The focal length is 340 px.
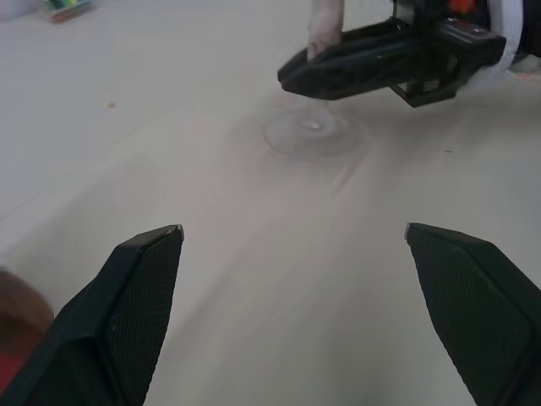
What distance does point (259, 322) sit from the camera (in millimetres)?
169

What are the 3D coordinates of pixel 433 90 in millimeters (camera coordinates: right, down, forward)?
(85, -60, 174)

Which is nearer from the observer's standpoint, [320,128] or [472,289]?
[472,289]

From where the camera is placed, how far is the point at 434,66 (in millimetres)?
163

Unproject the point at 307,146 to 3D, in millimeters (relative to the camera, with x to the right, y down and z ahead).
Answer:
(28, -45, 257)

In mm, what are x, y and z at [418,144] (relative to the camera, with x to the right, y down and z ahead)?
(110, -45, 247)

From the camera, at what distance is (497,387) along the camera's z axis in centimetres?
6.3

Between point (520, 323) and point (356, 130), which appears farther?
point (356, 130)

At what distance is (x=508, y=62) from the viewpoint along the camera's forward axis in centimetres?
16.7

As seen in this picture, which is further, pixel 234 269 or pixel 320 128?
pixel 320 128

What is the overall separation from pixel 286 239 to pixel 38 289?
0.498ft

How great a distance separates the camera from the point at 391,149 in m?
0.247

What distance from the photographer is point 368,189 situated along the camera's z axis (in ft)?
0.741

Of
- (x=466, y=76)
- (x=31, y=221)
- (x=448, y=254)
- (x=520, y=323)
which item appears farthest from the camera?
(x=31, y=221)

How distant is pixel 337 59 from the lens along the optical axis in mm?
161

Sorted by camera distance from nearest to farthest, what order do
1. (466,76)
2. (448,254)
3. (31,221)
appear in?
(448,254), (466,76), (31,221)

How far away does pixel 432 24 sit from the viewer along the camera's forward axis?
0.157 meters

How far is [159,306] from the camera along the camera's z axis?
0.081 meters

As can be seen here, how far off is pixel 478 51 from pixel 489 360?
0.428 feet

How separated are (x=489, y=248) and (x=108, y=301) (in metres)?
0.080

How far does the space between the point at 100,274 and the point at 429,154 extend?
0.766 feet

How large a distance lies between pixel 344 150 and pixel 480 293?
19.3 cm

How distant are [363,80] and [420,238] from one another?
100 mm
